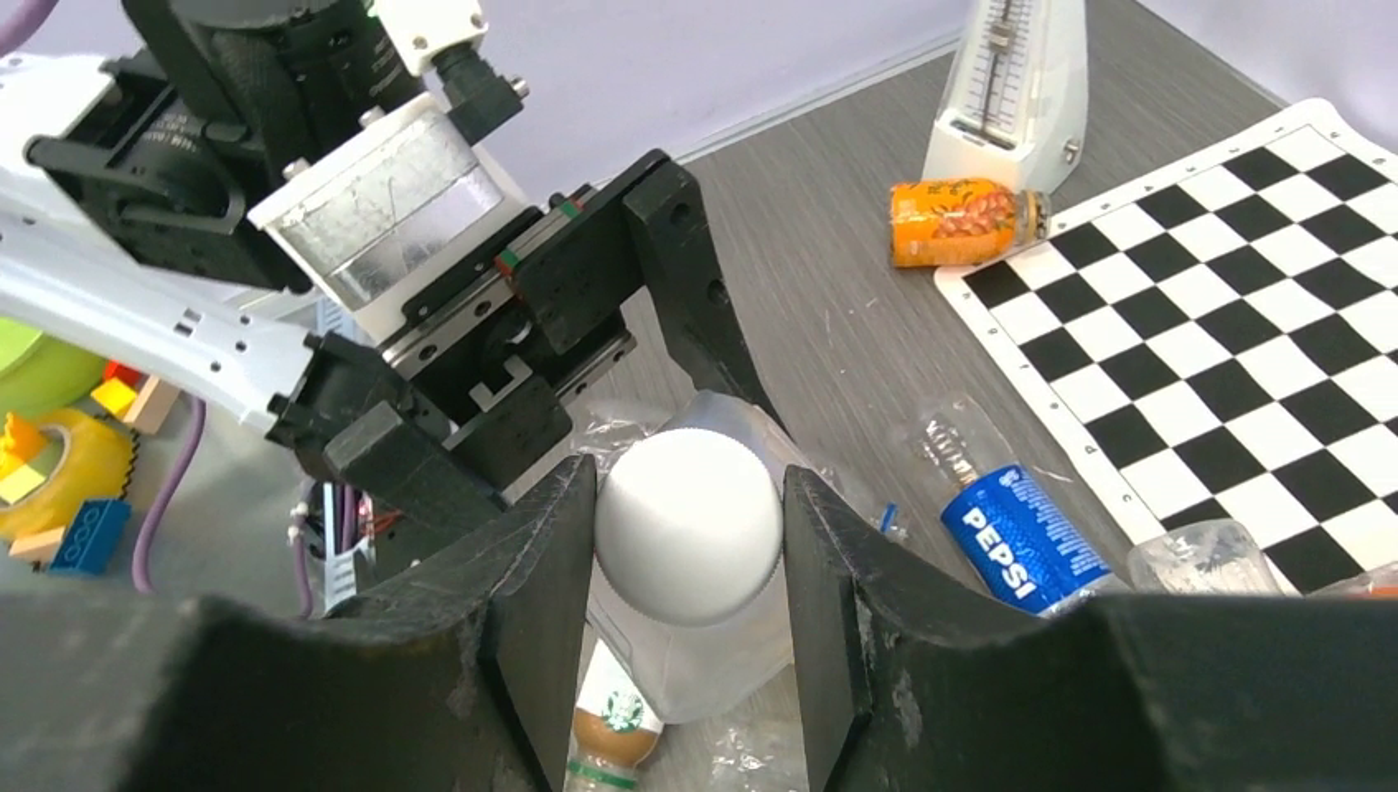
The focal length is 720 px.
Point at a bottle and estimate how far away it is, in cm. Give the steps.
Location: (958, 218)
Endpoints: (890, 225), (1049, 218)
Size in the image = sqrt((1049 - 890)**2 + (225 - 218)**2) = 159 px
Actual size ~ 11.4 cm
Depth = focal length * actual size / size in the image = 720 * 11.4 / 159 = 51.6 cm
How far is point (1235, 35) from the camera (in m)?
0.61
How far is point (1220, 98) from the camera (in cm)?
58.7
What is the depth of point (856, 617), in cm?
7.7
